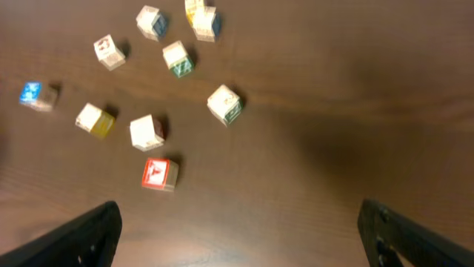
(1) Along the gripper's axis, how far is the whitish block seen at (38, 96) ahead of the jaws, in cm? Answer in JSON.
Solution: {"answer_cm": 27.4}
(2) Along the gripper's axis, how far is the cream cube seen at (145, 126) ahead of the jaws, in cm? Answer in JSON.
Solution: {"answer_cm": 20.9}
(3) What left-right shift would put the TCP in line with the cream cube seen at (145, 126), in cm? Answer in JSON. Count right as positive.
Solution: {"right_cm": -11.5}
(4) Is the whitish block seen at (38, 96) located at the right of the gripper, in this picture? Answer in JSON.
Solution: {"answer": false}
